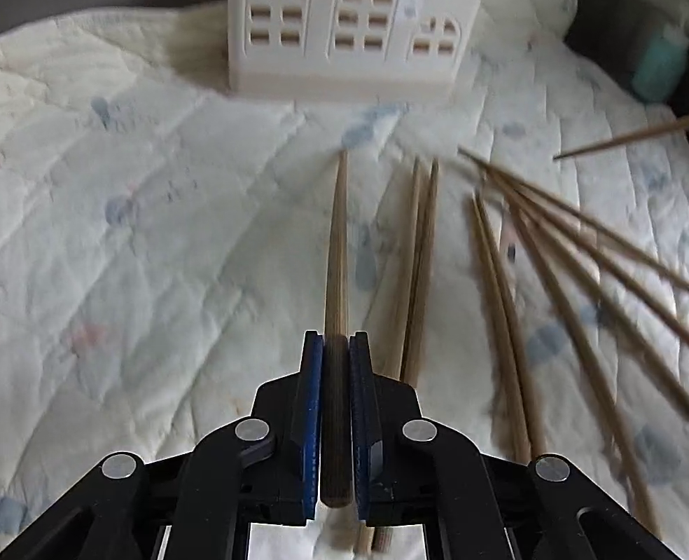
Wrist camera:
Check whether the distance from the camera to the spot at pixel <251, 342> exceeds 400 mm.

No.

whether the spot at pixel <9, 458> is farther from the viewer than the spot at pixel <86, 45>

No.

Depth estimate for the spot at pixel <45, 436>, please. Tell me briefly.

It's roughly 150 mm from the lens.

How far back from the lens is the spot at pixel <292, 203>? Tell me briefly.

It's roughly 248 mm from the lens.

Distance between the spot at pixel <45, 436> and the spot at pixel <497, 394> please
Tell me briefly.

Close to 211 mm.

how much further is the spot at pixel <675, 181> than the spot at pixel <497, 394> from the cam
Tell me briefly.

The spot at pixel <675, 181> is 139 mm farther back.

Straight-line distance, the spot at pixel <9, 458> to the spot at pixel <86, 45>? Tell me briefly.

Best guess: 301 mm.

